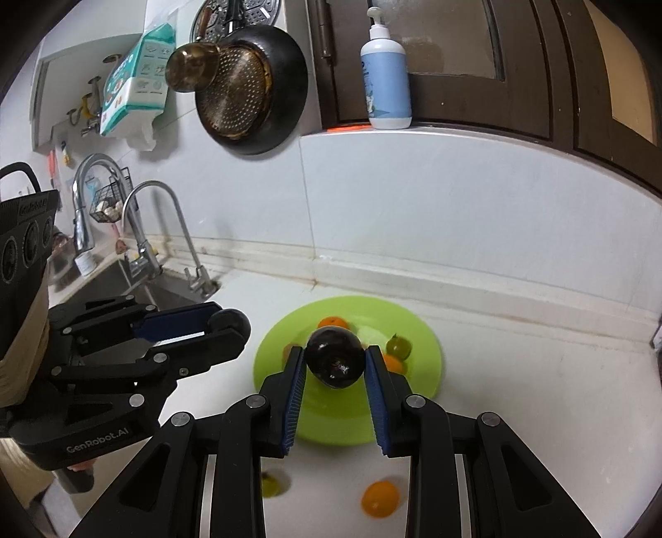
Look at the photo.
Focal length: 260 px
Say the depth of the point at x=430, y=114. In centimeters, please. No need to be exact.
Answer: ~29 cm.
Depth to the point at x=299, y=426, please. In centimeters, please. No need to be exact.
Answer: ~22 cm.
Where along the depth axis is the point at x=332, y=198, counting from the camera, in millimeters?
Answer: ~362 mm.
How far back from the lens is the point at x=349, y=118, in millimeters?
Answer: ~338 mm.
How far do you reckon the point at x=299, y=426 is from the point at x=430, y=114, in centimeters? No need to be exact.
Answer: ~43 cm.
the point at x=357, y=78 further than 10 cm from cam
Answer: Yes.
